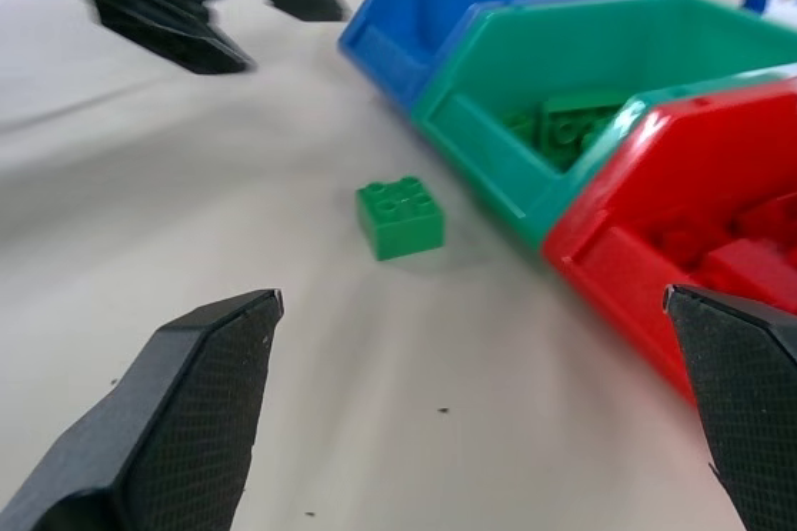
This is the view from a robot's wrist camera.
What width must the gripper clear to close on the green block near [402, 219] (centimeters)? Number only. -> 4
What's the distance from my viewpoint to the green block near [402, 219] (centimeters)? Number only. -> 25
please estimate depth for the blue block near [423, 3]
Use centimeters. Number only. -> 39
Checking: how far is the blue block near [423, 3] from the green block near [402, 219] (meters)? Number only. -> 0.21
